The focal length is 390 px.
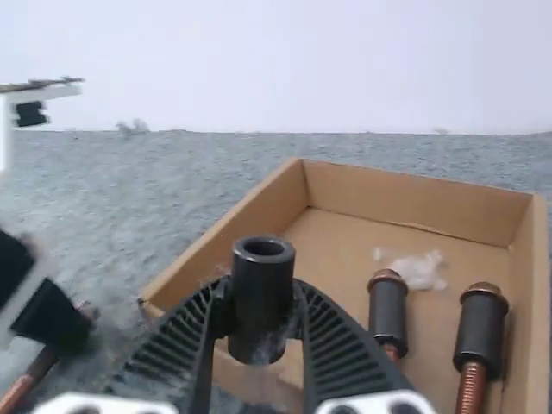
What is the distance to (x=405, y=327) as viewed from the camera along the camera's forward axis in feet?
0.60

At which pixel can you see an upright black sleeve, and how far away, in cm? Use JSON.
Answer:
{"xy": [261, 293], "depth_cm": 10.8}

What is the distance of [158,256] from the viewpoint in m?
0.27

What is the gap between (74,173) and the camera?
403 mm

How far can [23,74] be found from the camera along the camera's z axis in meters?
0.49

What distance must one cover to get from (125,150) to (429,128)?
32.4 cm

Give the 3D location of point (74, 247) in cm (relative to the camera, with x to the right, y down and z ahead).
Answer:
(-15.9, 3.0, 29.6)

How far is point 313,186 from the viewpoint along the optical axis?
28.0 cm

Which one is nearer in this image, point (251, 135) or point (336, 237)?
point (336, 237)

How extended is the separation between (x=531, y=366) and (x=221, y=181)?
27.0 cm

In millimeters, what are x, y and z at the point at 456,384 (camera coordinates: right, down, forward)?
(75, 77, 171)

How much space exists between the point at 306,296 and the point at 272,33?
321mm

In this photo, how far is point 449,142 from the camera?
14.08 inches

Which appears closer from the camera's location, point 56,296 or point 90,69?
point 56,296

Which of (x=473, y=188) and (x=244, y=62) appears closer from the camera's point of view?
(x=473, y=188)

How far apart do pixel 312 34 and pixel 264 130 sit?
113 mm

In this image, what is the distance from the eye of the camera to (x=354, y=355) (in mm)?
88

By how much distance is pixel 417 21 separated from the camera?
327 millimetres
